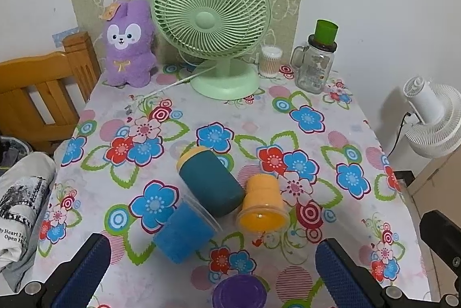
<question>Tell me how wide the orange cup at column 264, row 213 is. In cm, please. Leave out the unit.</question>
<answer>6.0</answer>
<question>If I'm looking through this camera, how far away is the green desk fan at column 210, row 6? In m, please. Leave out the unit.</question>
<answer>0.346</answer>
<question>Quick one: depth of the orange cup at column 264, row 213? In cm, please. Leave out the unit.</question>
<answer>34.4</answer>
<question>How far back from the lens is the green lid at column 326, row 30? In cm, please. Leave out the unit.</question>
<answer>45.5</answer>
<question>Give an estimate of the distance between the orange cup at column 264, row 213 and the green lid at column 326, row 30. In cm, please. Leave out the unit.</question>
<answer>43.1</answer>
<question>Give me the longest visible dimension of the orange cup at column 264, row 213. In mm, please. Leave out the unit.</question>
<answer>90</answer>
